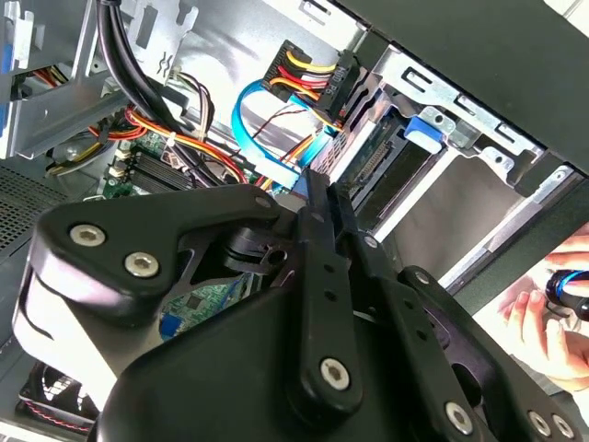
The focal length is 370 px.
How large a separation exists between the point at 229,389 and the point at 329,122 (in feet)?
0.601

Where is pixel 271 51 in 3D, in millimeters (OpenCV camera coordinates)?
(-18, -136, 294)

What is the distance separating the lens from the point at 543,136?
145 mm

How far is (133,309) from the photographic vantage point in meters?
0.068

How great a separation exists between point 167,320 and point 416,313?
0.407m

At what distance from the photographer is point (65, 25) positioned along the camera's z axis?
250mm

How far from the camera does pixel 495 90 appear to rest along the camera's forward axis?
0.450 feet

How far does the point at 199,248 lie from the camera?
9.9 cm

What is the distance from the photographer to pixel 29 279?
74 millimetres

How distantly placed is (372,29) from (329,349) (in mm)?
116

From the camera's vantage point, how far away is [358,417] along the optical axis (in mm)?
67

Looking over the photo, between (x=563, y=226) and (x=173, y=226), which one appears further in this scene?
(x=563, y=226)

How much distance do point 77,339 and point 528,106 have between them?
0.164 meters

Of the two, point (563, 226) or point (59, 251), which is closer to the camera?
point (59, 251)

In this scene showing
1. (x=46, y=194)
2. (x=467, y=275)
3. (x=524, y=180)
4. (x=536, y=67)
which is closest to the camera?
(x=536, y=67)

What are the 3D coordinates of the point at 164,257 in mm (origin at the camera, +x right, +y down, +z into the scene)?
(-27, 8, 75)

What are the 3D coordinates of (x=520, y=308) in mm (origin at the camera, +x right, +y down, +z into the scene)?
(241, 96, 384)

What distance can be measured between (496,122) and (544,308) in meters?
0.308

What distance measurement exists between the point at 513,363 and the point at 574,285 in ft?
1.087

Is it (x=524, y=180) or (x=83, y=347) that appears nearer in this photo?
(x=83, y=347)

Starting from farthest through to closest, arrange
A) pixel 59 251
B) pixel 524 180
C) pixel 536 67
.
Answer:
pixel 524 180, pixel 536 67, pixel 59 251

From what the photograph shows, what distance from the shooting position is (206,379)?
6.1 cm

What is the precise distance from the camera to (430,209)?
0.281 metres
